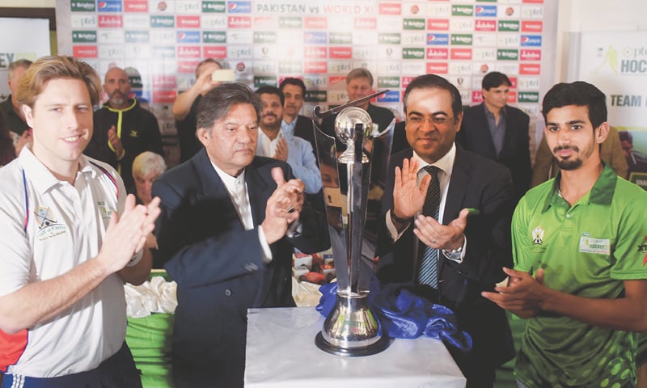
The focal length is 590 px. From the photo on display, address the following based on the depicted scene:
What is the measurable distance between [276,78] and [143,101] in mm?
1150

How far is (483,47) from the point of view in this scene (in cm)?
523

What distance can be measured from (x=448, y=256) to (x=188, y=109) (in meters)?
3.32

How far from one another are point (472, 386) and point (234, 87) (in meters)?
1.27

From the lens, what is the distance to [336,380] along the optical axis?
123 centimetres

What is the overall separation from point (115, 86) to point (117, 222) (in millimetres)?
3566

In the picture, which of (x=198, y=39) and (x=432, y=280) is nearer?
(x=432, y=280)

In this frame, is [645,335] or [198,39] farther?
[198,39]

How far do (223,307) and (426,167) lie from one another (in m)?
0.84

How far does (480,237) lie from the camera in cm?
196

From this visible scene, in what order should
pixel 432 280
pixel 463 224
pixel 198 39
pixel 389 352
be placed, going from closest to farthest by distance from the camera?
pixel 389 352
pixel 463 224
pixel 432 280
pixel 198 39

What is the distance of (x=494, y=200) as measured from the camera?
6.60 feet

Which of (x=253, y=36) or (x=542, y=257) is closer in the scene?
(x=542, y=257)

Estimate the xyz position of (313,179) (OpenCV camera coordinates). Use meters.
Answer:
(-0.08, -0.11, 4.59)

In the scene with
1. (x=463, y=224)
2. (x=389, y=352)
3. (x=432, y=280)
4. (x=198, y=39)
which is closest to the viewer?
(x=389, y=352)

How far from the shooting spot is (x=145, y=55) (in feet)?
16.5

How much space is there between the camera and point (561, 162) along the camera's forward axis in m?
1.79

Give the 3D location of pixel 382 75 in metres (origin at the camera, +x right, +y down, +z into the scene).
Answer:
(0.52, -1.04, 5.20)

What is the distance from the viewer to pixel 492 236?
1.99m

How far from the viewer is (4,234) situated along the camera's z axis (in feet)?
4.43

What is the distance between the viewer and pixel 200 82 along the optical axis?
15.0 ft

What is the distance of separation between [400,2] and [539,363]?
3.95 m

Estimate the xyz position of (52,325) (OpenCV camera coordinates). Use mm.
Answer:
(-661, 321, 1452)
